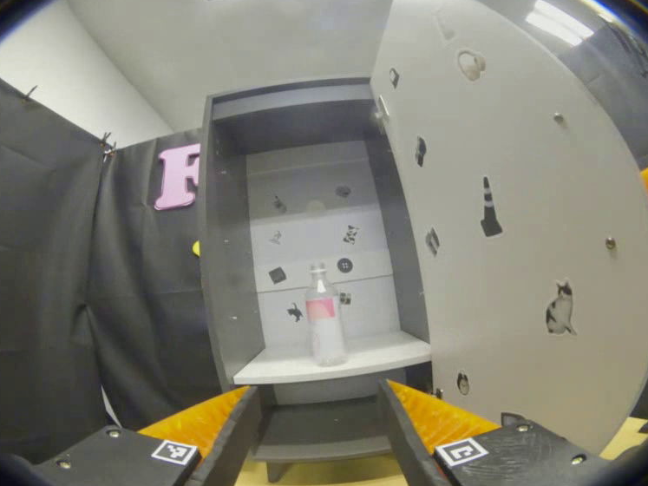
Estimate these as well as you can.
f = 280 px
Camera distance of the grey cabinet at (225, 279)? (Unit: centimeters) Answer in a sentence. Seen from the camera, the grey cabinet at (225, 279) lies at a depth of 52.1 centimeters.
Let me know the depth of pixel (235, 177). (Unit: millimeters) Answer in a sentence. In camera coordinates, pixel (235, 177) has a depth of 708 millimeters.
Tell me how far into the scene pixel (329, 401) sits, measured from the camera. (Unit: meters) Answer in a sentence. The camera is separated from pixel (329, 401) by 0.671 meters.
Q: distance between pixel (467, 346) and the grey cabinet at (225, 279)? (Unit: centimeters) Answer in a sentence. Measured in 3D, the distance from pixel (467, 346) to the grey cabinet at (225, 279) is 44.6 centimeters.
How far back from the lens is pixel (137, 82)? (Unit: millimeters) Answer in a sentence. The camera is separated from pixel (137, 82) by 1790 millimeters.
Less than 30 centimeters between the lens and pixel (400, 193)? No
